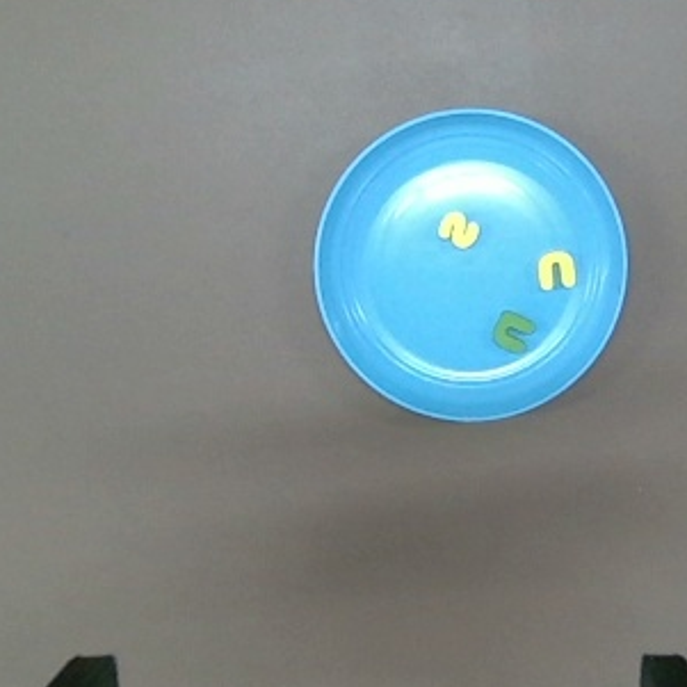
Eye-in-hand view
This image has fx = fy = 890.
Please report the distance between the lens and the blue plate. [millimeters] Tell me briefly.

578mm or so.

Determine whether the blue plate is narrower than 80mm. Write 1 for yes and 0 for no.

0

